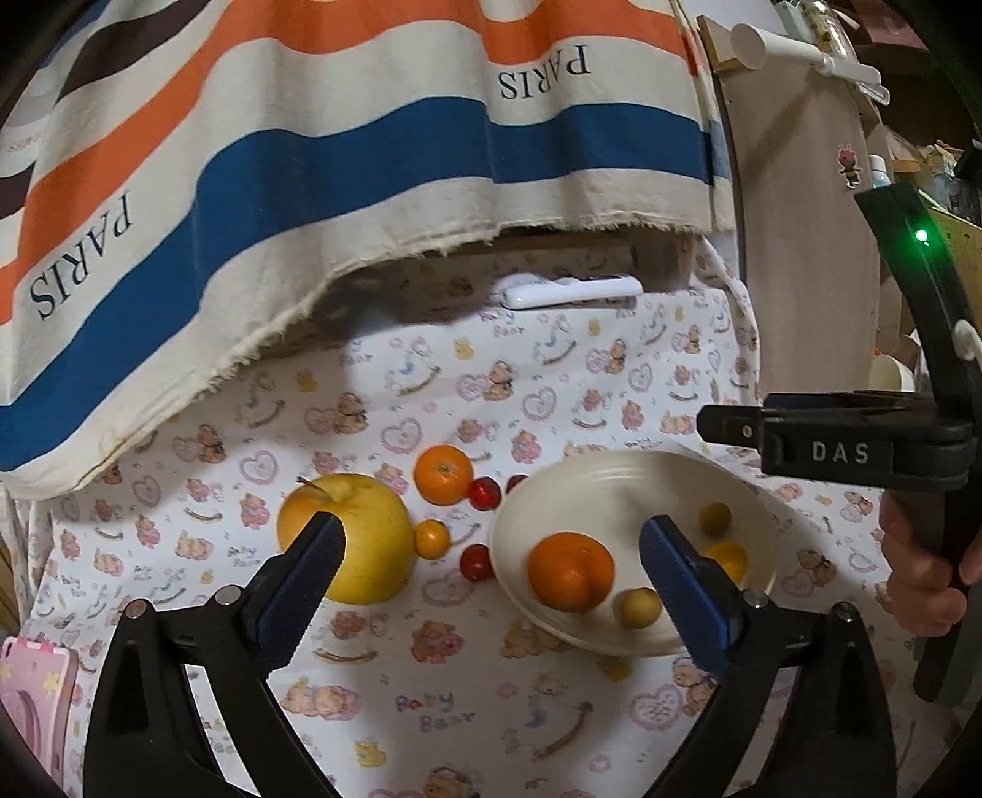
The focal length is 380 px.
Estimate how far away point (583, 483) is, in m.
0.294
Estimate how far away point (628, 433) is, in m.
0.393
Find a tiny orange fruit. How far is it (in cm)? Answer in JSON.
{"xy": [433, 539], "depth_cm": 24.7}
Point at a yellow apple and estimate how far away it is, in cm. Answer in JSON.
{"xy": [363, 534], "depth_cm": 19.7}
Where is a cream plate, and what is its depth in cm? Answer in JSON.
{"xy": [614, 485], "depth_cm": 29.1}
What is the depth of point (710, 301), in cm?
40.4
